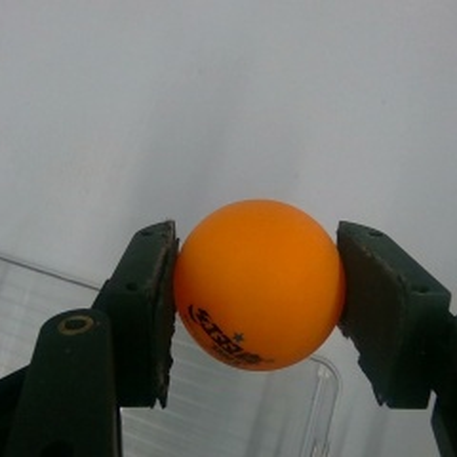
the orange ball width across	3.3 cm
